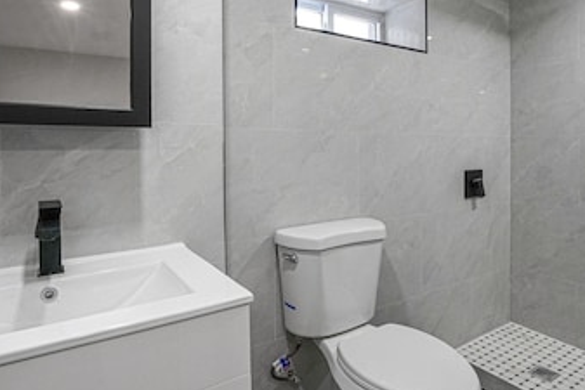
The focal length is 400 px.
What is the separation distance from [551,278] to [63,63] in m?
2.45

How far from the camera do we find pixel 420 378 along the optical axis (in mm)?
1208

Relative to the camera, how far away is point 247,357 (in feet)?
2.89

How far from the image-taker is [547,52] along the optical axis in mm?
2036

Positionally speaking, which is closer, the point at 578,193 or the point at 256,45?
the point at 256,45

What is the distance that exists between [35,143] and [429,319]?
183 cm

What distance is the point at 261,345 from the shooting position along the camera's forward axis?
1.62 meters

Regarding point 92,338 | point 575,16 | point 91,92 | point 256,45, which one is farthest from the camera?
point 575,16

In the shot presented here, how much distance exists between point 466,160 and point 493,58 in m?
0.66

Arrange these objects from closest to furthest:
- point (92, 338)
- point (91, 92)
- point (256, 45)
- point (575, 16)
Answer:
1. point (92, 338)
2. point (91, 92)
3. point (256, 45)
4. point (575, 16)

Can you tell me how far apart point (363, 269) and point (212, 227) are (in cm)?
62

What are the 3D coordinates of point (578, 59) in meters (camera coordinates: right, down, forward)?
(1.54, -0.72, 1.89)

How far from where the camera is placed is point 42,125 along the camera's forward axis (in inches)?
42.7

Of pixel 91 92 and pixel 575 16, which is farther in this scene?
pixel 575 16

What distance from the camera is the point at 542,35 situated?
2.06 meters

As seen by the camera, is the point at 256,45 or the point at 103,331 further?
the point at 256,45

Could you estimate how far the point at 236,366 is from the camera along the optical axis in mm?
881

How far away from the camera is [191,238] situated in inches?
50.9

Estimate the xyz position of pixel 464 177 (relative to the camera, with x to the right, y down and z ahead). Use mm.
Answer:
(970, -101, 2104)

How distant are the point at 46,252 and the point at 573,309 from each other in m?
2.38

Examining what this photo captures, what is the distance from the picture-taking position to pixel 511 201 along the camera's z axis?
7.62 ft

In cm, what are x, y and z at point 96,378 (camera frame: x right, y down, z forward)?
(-32, 31, 76)

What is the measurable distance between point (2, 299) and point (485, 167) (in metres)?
2.16
